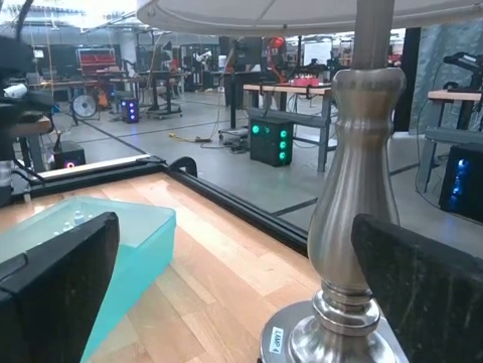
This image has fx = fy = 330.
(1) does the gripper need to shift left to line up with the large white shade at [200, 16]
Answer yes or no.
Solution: Yes.
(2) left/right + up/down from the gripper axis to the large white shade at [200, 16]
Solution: Left by 1.4 cm / up by 8.6 cm.
